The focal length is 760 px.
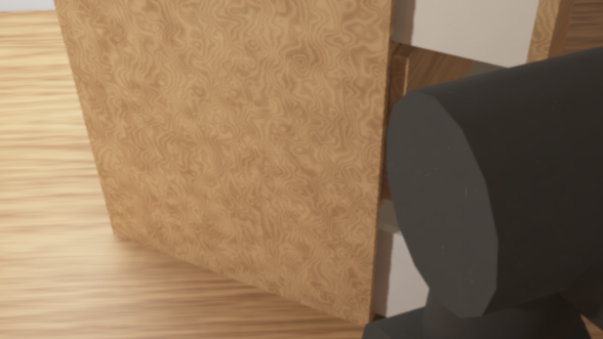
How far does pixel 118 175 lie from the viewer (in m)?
0.741

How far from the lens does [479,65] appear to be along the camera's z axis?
1026 millimetres

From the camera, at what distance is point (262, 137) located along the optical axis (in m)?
0.620

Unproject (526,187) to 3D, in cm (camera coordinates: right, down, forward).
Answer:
(8.0, 0.7, 27.1)

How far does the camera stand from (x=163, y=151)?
68.7 cm

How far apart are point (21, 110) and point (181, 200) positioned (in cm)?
37.6

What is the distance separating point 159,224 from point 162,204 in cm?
3.3

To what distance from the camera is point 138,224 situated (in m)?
0.778

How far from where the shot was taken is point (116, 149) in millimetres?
716

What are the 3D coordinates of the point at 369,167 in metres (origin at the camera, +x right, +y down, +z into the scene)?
(0.052, -0.001, 0.587)

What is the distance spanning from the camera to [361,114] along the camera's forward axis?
0.559 metres

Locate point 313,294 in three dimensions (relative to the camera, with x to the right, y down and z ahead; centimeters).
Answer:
(1.1, 11.8, 71.8)

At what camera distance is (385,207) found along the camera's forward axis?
820 millimetres

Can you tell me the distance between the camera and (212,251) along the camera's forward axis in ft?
2.456
